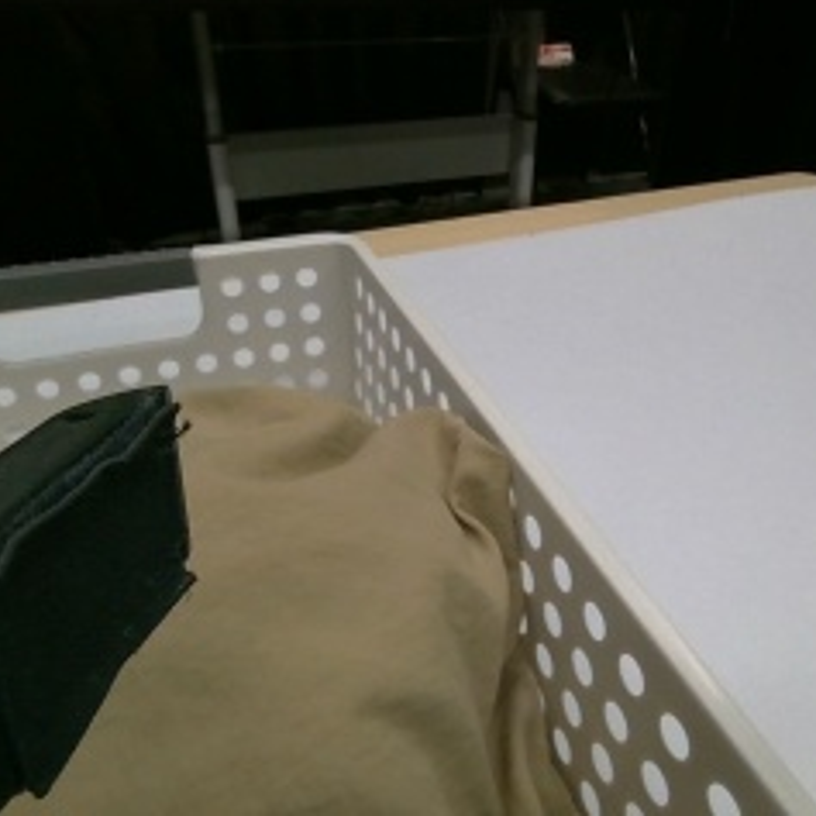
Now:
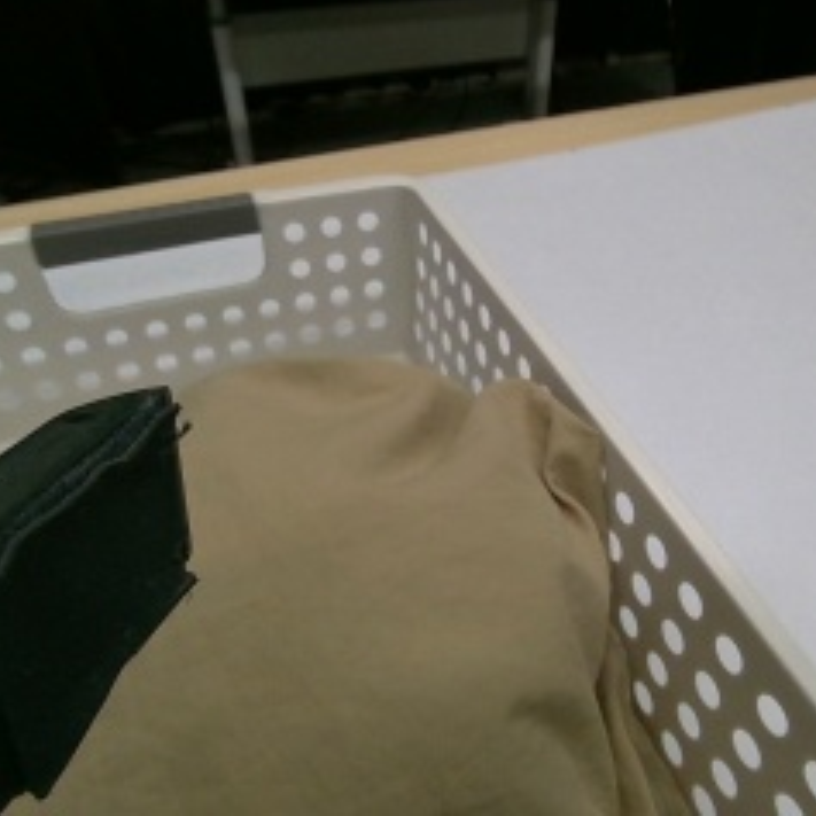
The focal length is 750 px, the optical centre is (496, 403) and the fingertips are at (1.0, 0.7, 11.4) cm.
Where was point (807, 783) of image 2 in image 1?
[710, 808]
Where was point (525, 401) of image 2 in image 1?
[436, 428]
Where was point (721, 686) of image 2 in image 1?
[627, 715]
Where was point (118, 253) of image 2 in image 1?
[52, 302]
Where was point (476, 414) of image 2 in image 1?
[379, 436]
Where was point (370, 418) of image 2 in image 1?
[271, 438]
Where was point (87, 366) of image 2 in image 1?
[15, 417]
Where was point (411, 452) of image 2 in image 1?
[304, 468]
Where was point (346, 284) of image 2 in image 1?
[285, 340]
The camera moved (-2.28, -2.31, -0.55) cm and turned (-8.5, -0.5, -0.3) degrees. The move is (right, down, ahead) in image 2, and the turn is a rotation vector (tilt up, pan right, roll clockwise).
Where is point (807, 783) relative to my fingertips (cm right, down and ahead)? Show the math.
Match in image 1: (710, 808)
Lens distortion: small
Corrected for the turn = (710, 808) rotated by (8.5, 0.5, 0.3) degrees = (701, 676)
Parallax in y = 676 − 783 = -107 px
Pixels from centre = 676 − 403 = 273 px
Depth = (focal length × move down − pixels from centre × move ahead) / parallax = (750 × (-2.31) − 273 × (-0.55)) / (-107) = (-1732.5 − (-150.15)) / (-107) = -1582.35 / (-107) = 14.8 cm
Right of the camera = (x − centre x) × depth / focal length = (807 − 496) × 14.8 / 750 = 6.1 cm
Down from the camera = (y − centre y) × depth / focal length = (783 − 403) × 14.8 / 750 = 7.5 cm
Offset = (right, down, depth) − fingertips = (6.1, 7.5, 14.8) − (1.0, 0.7, 11.4) = (5.1, 6.8, 3.4) cm
Between the fingers? no
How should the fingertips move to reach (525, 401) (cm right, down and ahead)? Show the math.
Match in image 1: (436, 428)
Lens distortion: small
Corrected for the turn = (436, 428) rotated by (8.5, 0.5, 0.3) degrees = (442, 316)
Parallax in y = 316 − 401 = -85 px
Pixels from centre = 316 − 403 = -87 px
Depth = (focal length × move down − pixels from centre × move ahead) / parallax = (750 × (-2.31) − (-87) × (-0.55)) / (-85) = (-1732.5 − 47.85) / (-85) = -1780.35 / (-85) = 20.9 cm
Right of the camera = (x − centre x) × depth / focal length = (525 − 496) × 20.9 / 750 = 0.8 cm
Down from the camera = (y − centre y) × depth / focal length = (401 − 403) × 20.9 / 750 = -0.1 cm
Offset = (right, down, depth) − fingertips = (0.8, -0.1, 20.9) − (1.0, 0.7, 11.4) = (-0.2, -0.8, 9.5) cm
Between the fingers? no
